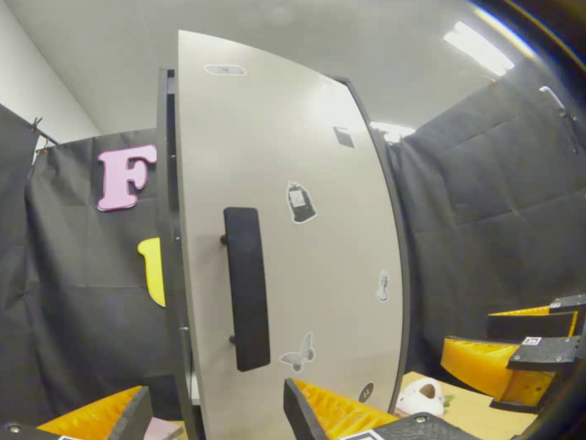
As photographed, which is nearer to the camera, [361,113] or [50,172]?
[361,113]

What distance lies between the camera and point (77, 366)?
1.909 feet

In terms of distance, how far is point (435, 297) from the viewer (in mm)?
1028

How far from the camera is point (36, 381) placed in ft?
1.424

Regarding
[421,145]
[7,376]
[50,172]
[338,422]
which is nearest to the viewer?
[338,422]

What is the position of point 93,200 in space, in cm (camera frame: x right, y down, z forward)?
(-78.5, -11.3, 85.2)

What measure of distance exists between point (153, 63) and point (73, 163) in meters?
1.503

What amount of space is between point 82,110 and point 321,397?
2981mm

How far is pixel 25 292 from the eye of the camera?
0.572 metres

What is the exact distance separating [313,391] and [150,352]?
882 mm

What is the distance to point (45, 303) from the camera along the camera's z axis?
614 mm

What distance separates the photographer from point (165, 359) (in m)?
0.736

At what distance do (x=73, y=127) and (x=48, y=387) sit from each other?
7.641 feet

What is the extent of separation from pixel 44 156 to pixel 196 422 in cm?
135.1

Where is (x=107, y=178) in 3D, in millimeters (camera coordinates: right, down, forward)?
(-751, -222, 908)

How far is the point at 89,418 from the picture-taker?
2.34 inches

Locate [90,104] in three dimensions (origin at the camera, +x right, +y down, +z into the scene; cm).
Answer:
(-186.1, -143.1, 188.0)

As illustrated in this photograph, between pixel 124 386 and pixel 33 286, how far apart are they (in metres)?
0.573

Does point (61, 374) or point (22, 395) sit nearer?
point (22, 395)

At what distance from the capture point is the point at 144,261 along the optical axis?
843mm

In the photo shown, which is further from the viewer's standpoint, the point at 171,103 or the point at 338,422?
the point at 171,103

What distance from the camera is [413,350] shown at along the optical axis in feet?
3.290

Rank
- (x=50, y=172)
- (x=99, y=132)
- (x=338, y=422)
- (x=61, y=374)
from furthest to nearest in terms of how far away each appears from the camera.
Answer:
(x=99, y=132)
(x=50, y=172)
(x=61, y=374)
(x=338, y=422)
